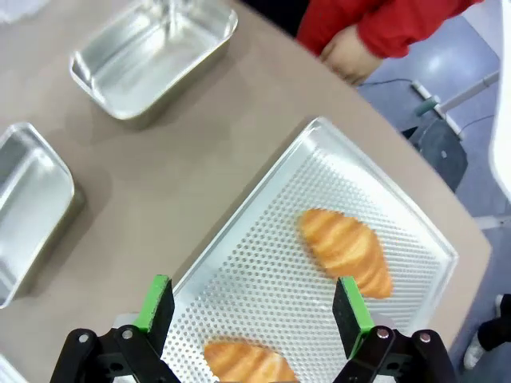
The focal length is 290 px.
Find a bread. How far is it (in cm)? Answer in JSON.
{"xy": [346, 247], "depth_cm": 28.9}
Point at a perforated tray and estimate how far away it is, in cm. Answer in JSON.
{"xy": [256, 289], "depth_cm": 30.9}
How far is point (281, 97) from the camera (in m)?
0.354
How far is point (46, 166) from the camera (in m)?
0.278
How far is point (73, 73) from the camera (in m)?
0.254
